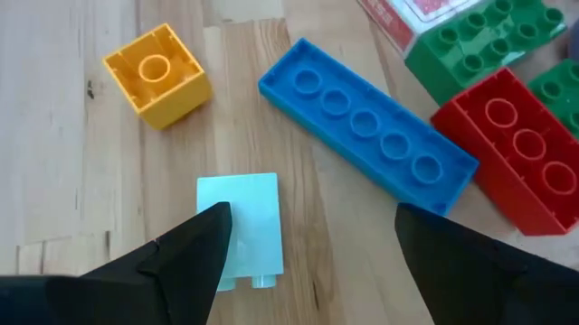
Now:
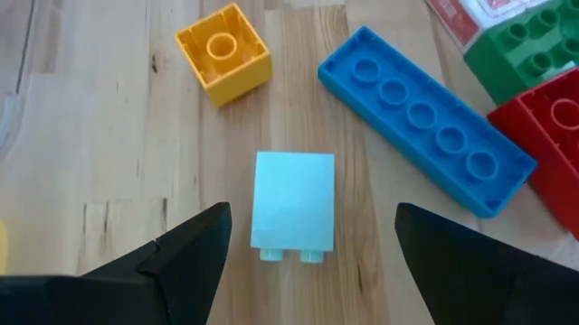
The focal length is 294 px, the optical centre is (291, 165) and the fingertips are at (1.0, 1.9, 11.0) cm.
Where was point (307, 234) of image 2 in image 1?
[256, 259]
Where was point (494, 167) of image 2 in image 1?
[439, 170]
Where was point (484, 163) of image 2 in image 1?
[429, 167]
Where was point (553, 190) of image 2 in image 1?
[496, 187]
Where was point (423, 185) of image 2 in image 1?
[373, 193]
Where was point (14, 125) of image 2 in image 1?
out of view
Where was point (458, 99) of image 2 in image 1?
[399, 104]
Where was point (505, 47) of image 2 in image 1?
[439, 50]
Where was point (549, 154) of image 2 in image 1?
[488, 153]
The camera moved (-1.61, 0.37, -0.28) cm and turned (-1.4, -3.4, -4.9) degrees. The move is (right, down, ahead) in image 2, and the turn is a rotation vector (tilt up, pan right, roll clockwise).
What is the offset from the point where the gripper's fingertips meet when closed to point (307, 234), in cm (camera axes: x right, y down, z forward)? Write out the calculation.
Same point in image 1: (256, 259)
Lens distortion: small
Corrected for the turn = (256, 259) rotated by (1.4, 3.4, 4.9) degrees = (266, 248)
Shift in x = 266 - 307 = -41 px
Pixels from centre = 266 - 291 = -25 px
Depth = (focal length × move right - pixels from centre × move ahead) / shift = (294 × (-1.61) - (-25) × (-0.28)) / (-41) = (-473.34 - 7) / (-41) = -480.34 / (-41) = 11.7 cm
Right of the camera = (x - centre x) × depth / focal length = (307 - 291) × 11.7 / 294 = 0.6 cm
Down from the camera = (y - centre y) × depth / focal length = (234 - 165) × 11.7 / 294 = 2.7 cm
From the fingertips = (right, down, depth) - fingertips = (0.6, 2.7, 11.7) - (1.0, 1.9, 11.0) = (-0.4, 0.8, 0.7) cm
Between the fingers? maybe
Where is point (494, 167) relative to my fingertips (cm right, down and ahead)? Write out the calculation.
Same point in image 1: (439, 170)
Lens distortion: small
Corrected for the turn = (439, 170) rotated by (1.4, 3.4, 4.9) degrees = (461, 177)
Shift in x = 461 - 494 = -33 px
Pixels from centre = 461 - 291 = 170 px
Depth = (focal length × move right - pixels from centre × move ahead) / shift = (294 × (-1.61) - 170 × (-0.28)) / (-33) = (-473.34 - (-47.6)) / (-33) = -425.74 / (-33) = 12.9 cm
Right of the camera = (x - centre x) × depth / focal length = (494 - 291) × 12.9 / 294 = 8.9 cm
Down from the camera = (y - centre y) × depth / focal length = (167 - 165) × 12.9 / 294 = 0.1 cm
From the fingertips = (right, down, depth) - fingertips = (8.9, 0.1, 12.9) - (1.0, 1.9, 11.0) = (7.9, -1.8, 1.9) cm
Between the fingers? no
